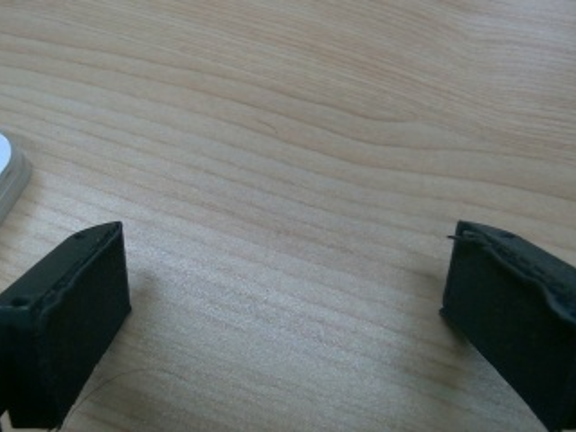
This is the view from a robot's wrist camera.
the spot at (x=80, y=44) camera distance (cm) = 13.6
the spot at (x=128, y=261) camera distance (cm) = 10.3
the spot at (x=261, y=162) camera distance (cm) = 11.9
